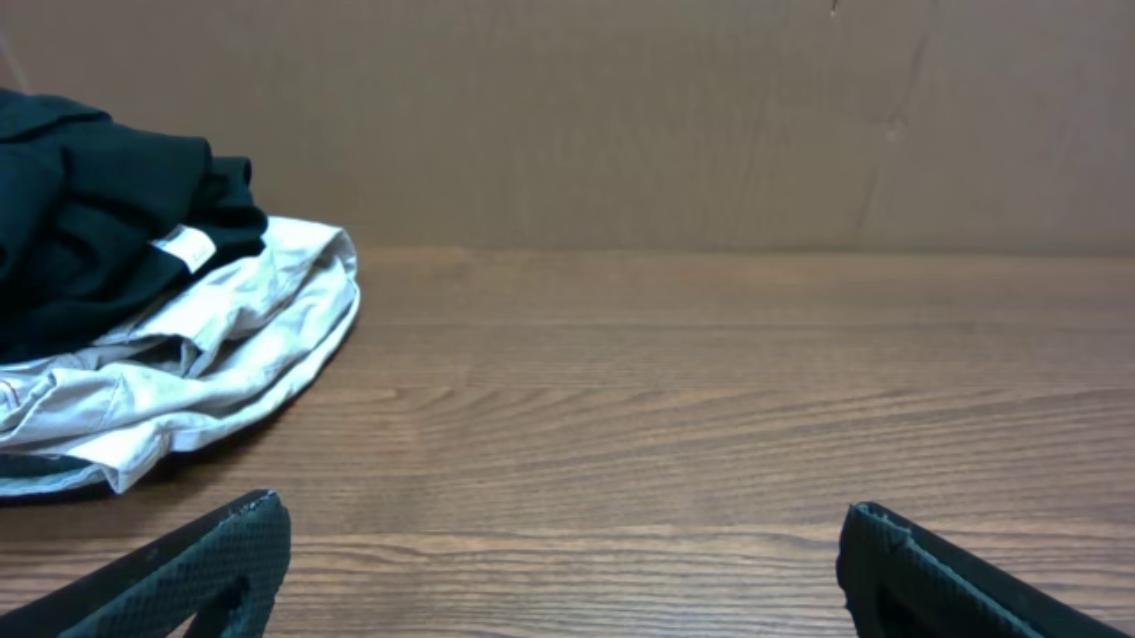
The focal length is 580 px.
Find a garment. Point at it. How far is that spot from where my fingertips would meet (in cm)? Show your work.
Where the fingertips would meet: at (563, 523), depth ≈ 9.5 cm
Garment: at (199, 365), depth ≈ 31.5 cm
Ahead = object depth - fingertip depth = 31.5 - 9.5 = 22.0 cm
Right of the fingertips ≈ -20.3 cm
Down from the fingertips ≈ -0.8 cm
Straight-line distance = √(ahead² + right² + down²) = √(22.0² + (-20.3)² + (-0.8)²) = 29.9 cm
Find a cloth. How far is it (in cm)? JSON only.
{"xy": [103, 183], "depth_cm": 29.7}
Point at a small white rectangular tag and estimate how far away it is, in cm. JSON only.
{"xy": [187, 241], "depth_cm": 33.3}
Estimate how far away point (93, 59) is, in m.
0.492
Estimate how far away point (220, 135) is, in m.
0.535
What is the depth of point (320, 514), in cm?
30.2
